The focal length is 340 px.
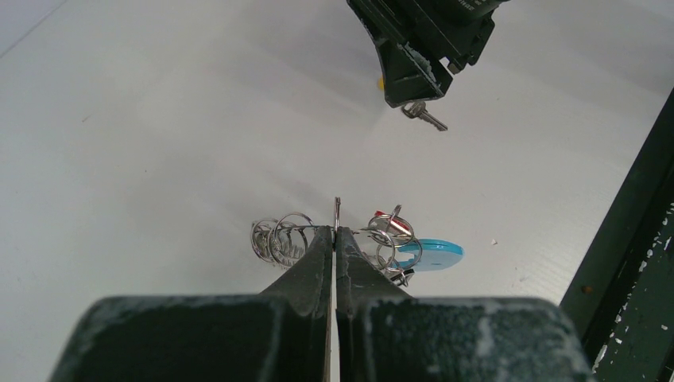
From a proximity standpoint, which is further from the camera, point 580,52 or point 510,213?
point 580,52

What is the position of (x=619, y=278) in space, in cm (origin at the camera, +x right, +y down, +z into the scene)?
(24.5, 7.4, 29.8)

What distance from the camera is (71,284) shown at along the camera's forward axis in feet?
1.110

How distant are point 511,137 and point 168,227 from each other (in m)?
0.360

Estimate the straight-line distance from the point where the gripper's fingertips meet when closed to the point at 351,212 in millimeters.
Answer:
186

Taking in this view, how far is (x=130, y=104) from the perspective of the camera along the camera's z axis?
40.3cm

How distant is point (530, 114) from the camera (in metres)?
0.351

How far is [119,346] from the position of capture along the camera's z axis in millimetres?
31

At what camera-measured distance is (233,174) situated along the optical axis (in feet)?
1.182

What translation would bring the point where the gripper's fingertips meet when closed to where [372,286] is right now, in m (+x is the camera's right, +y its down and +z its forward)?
(0.010, 0.005, -0.066)

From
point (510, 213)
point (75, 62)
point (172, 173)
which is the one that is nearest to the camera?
point (510, 213)

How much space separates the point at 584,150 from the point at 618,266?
0.112 meters

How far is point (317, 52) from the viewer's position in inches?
15.83

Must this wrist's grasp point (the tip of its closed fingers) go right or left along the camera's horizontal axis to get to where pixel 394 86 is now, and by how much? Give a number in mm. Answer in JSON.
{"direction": "right", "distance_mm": 49}

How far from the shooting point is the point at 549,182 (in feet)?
1.070

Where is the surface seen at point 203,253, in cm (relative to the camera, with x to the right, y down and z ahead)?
(-13.4, 5.8, 33.6)

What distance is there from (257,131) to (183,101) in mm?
102

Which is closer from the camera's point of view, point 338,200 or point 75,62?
point 338,200

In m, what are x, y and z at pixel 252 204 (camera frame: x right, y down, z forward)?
(-0.089, 0.011, 0.348)

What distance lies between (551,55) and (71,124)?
1.820 feet

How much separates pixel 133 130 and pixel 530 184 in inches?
16.93

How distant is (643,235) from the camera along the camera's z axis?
0.306 metres

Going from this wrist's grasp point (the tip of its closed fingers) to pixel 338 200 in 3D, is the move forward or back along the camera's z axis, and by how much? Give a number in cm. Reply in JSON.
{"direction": "forward", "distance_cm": 18.5}

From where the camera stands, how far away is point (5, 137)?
403 millimetres

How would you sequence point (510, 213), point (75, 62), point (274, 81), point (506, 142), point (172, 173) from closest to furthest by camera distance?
1. point (510, 213)
2. point (506, 142)
3. point (172, 173)
4. point (274, 81)
5. point (75, 62)

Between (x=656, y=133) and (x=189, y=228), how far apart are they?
476 millimetres

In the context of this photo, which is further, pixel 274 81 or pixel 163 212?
pixel 274 81
